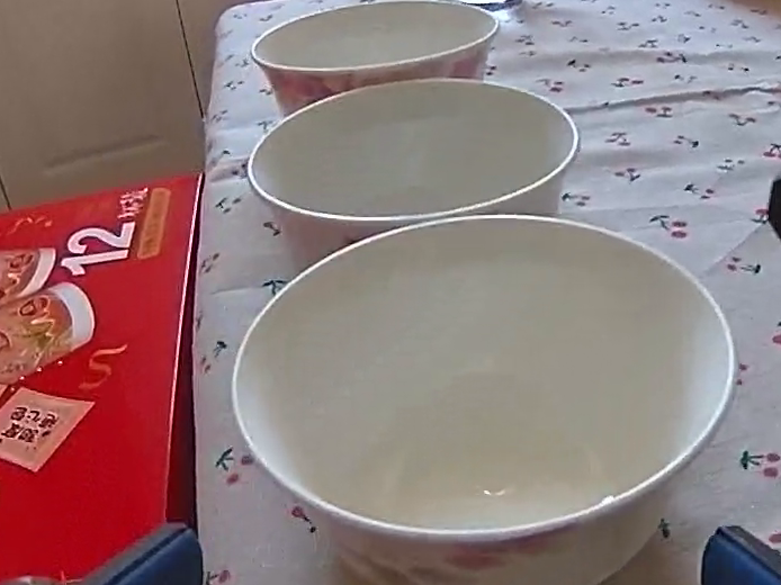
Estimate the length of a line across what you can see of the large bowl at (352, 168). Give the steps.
Actual size ≈ 10.9 cm
Edges: (258, 193), (575, 127)
Size in pixels = √((575 − 258)² + (193 − 127)²) = 324 px
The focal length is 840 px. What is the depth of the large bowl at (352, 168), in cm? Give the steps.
Depth = focal length × actual size / size in pixels = 840 × 10.9 / 324 = 28.3 cm
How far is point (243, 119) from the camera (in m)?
0.426
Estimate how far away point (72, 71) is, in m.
1.194
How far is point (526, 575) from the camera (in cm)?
15.7
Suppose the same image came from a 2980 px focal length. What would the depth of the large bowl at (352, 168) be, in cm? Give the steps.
Depth = focal length × actual size / size in pixels = 2980 × 10.9 / 324 = 100.3 cm
